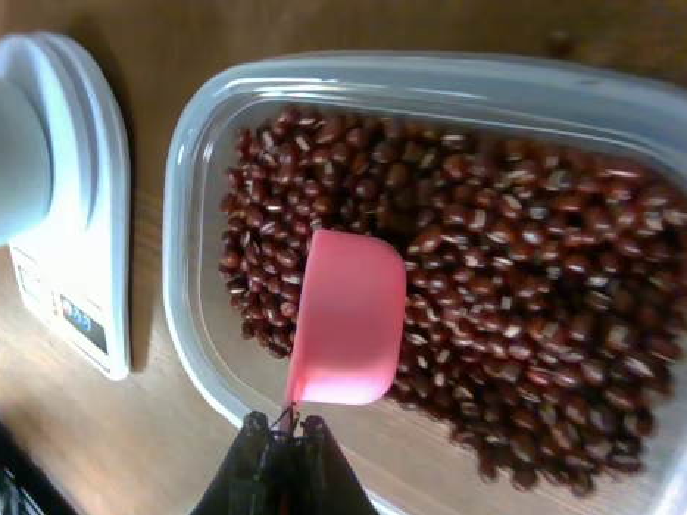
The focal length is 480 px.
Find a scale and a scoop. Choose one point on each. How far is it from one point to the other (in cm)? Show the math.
Scale: pixel (71, 252), depth ≈ 31.9 cm
Scoop: pixel (349, 328), depth ≈ 11.4 cm
Gap in the image plane ≈ 16.4 cm
Depth gap = 31.9 - 11.4 = 20.5 cm
Straight-line distance = √(gap in the image plane² + depth gap²) = √(16.4² + 20.5²) = 26.3 cm
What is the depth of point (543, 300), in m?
0.131
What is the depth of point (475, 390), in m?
0.147
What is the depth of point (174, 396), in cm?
32.2
